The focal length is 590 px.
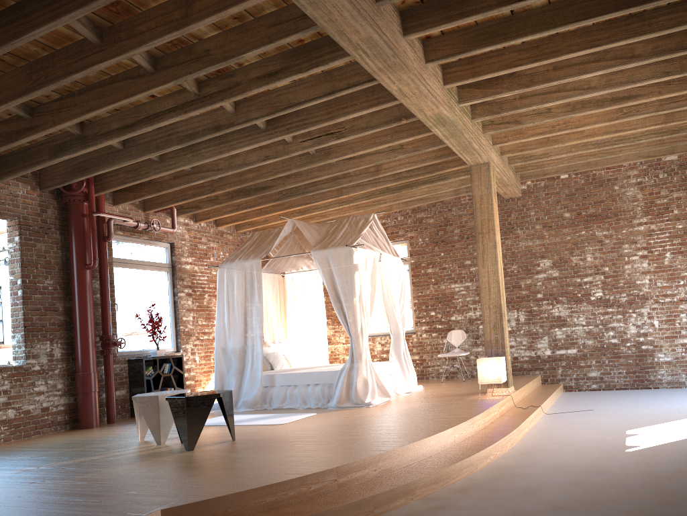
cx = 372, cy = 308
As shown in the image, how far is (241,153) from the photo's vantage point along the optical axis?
7.76 meters

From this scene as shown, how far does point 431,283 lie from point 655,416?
16.3 feet

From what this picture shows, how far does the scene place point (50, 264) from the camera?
25.0ft

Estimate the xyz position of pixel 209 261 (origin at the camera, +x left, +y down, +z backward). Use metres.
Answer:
(2.91, -0.86, -10.55)

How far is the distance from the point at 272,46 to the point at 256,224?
21.2 ft

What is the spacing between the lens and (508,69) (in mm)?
5802

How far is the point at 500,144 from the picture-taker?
321 inches

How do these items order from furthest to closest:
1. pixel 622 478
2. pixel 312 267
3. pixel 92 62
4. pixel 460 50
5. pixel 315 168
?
1. pixel 312 267
2. pixel 315 168
3. pixel 460 50
4. pixel 92 62
5. pixel 622 478

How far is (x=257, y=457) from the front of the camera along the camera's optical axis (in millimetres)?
4754

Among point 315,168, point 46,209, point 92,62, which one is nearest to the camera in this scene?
point 92,62

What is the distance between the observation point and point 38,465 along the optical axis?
5.18m

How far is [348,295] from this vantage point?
784 centimetres

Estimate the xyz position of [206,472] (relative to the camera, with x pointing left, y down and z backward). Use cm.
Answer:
(122, 120, -434)

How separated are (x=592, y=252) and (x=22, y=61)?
836 centimetres

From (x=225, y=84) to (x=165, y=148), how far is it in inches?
57.0

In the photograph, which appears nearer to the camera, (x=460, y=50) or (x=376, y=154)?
(x=460, y=50)

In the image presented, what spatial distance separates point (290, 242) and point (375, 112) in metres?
3.05

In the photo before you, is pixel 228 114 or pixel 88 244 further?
pixel 88 244

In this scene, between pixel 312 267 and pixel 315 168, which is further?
pixel 312 267

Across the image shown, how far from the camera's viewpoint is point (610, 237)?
9.82m

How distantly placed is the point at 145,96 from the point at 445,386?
612 centimetres

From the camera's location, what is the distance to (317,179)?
8647 millimetres

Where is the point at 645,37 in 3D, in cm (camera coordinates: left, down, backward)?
(-245, -245, -534)
